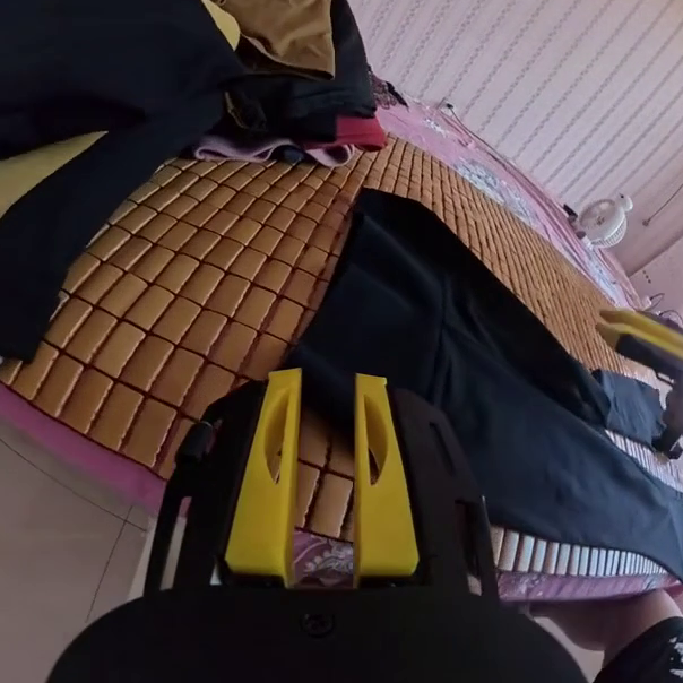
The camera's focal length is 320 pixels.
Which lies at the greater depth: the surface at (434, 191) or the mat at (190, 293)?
surface at (434, 191)
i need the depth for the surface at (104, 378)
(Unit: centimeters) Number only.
16.3
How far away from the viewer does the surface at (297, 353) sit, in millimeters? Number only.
219
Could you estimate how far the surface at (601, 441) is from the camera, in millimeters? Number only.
306
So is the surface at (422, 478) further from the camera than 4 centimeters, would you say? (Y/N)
Y
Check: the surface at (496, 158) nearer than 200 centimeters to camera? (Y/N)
Y
